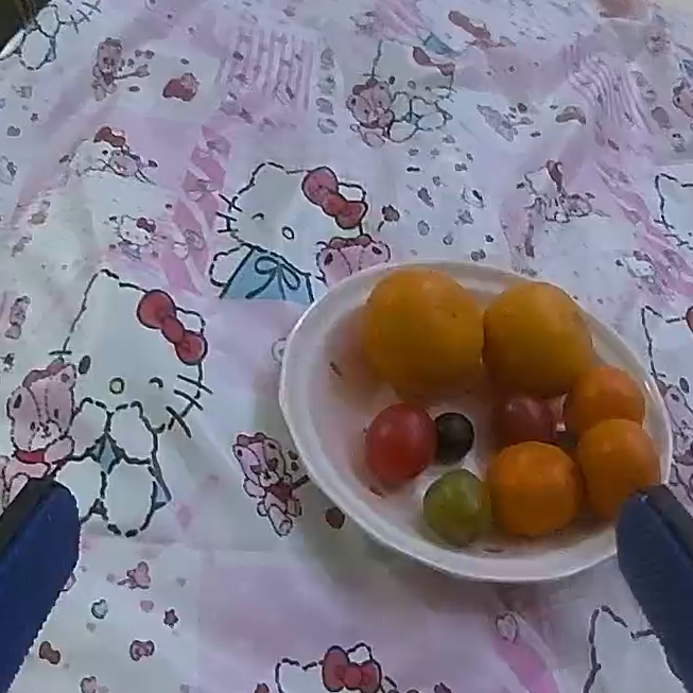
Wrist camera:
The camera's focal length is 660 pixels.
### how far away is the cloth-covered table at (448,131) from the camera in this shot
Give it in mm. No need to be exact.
481 mm

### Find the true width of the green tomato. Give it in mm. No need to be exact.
30 mm

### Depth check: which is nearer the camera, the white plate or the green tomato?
The green tomato

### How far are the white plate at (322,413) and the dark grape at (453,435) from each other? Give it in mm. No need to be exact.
63 mm

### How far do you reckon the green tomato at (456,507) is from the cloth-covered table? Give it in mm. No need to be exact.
310 mm

